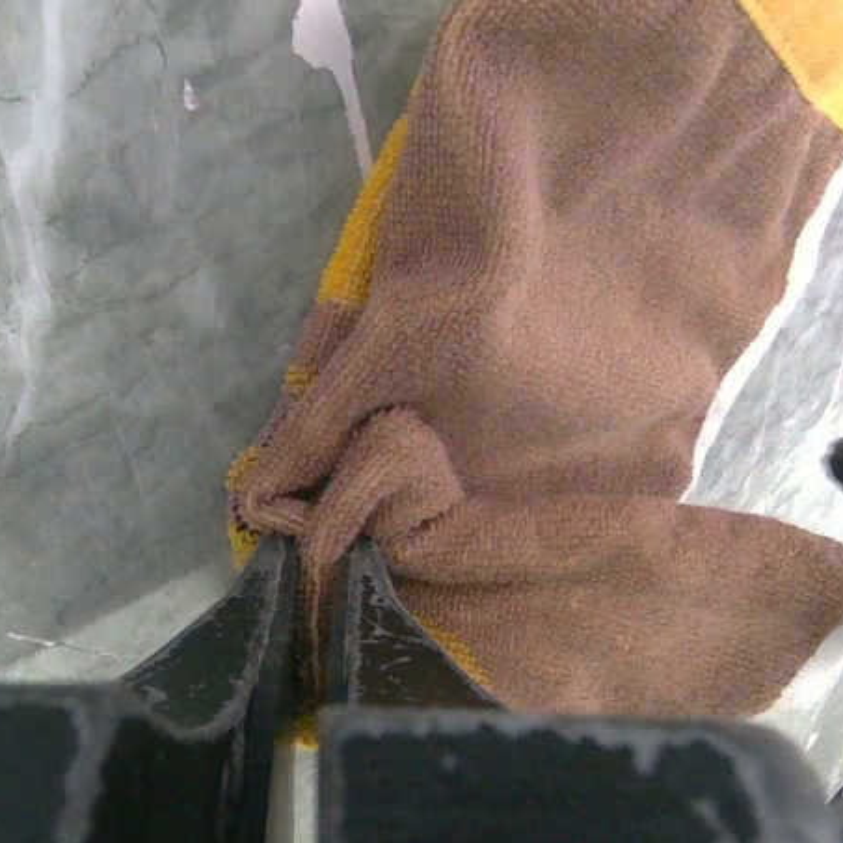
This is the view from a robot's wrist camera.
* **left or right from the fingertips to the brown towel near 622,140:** right
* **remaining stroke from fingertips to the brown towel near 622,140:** 0.058 m
